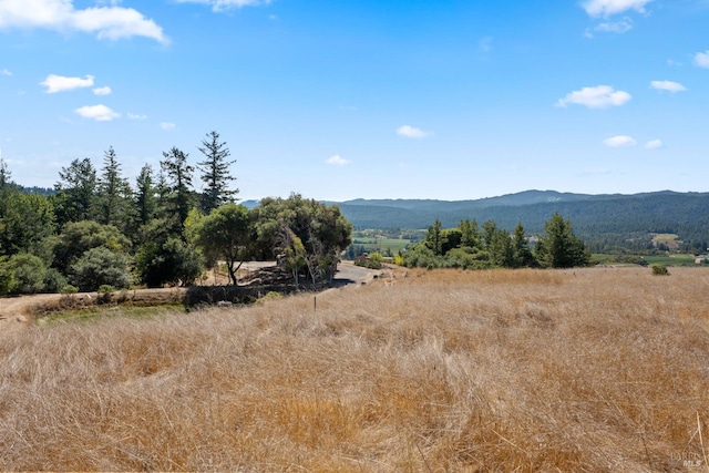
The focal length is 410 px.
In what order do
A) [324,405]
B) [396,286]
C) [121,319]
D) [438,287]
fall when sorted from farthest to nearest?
[396,286] → [438,287] → [121,319] → [324,405]

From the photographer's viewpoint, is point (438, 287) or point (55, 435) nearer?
point (55, 435)

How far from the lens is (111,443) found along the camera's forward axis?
8.54 feet

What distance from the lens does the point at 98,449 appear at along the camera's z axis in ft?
8.41

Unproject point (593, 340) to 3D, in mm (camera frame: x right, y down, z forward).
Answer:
(3086, 1346, 5277)

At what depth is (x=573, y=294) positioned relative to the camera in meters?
9.83

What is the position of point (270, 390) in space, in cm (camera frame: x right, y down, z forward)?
(-71, 131, 348)

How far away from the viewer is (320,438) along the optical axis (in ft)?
9.05

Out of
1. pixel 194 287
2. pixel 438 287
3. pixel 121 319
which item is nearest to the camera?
pixel 121 319

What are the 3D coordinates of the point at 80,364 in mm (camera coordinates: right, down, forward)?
(-3043, 1426, 4531)

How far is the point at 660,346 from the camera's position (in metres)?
4.68

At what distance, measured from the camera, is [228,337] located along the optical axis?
5.79m

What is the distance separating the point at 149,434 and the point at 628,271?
21787 millimetres

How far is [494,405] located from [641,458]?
0.93 meters

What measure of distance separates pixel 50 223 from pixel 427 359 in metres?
37.3

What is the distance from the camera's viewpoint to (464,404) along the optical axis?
10.2ft

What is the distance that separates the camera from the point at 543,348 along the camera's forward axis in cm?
465

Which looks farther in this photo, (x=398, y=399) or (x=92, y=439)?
(x=398, y=399)

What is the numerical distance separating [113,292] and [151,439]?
1845 cm

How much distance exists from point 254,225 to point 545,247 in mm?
25647

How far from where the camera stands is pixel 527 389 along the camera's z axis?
11.4 ft

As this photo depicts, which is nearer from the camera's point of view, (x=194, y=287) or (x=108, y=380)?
(x=108, y=380)

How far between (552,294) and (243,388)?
28.9 ft
